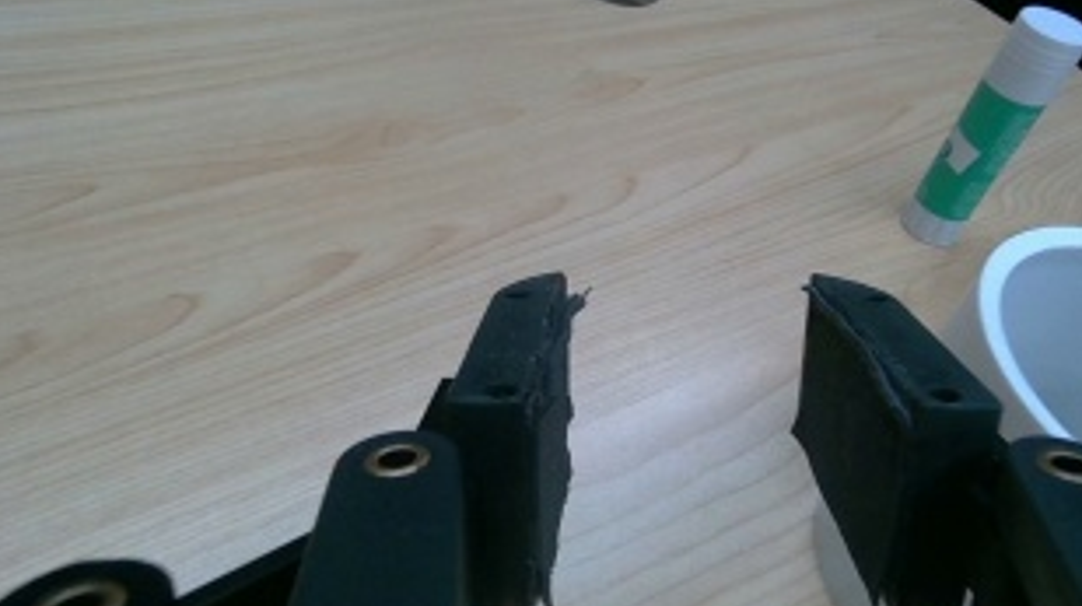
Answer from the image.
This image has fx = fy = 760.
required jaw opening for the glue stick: 23 mm
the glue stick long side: 98 mm
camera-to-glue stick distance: 262 mm
